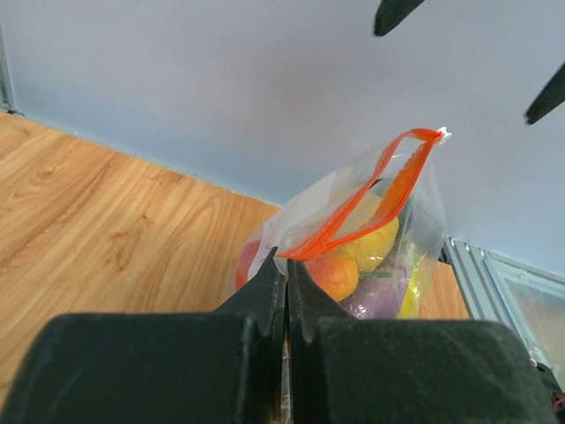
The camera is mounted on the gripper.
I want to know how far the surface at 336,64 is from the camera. The surface at 336,64 has a depth from the camera of 42.8 centimeters.
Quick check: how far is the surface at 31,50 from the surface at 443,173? distance from the surface at 31,50 to the surface at 443,173 is roughly 60.0 centimeters
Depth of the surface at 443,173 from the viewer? The surface at 443,173 lies at roughly 50.7 centimeters from the camera.
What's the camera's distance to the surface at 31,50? The estimated depth of the surface at 31,50 from the camera is 46.0 centimeters.
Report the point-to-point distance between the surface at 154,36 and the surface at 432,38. The vector from the surface at 154,36 to the surface at 432,38 has a length of 34.0 centimeters.
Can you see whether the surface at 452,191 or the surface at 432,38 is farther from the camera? Between the surface at 452,191 and the surface at 432,38, the more distant from the lens is the surface at 452,191.
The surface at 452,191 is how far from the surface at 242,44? Taking depth into account, the surface at 242,44 and the surface at 452,191 are 36.8 centimeters apart.
